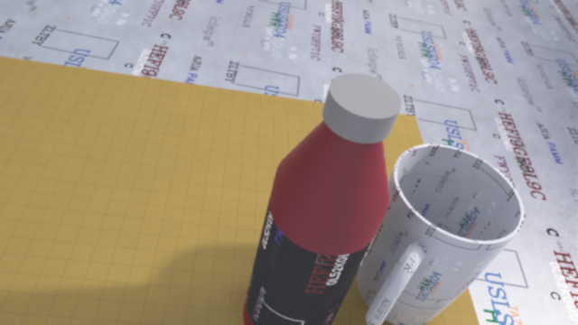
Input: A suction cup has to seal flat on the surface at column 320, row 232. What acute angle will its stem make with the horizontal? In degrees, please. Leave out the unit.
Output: 1
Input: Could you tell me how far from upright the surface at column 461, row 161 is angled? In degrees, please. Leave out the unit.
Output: 1
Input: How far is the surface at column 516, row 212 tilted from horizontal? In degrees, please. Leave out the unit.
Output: 88
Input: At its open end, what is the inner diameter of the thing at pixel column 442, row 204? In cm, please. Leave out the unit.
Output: 7
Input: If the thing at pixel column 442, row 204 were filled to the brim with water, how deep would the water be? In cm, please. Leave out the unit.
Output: 9
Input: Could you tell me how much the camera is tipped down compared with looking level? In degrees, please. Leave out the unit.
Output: 43
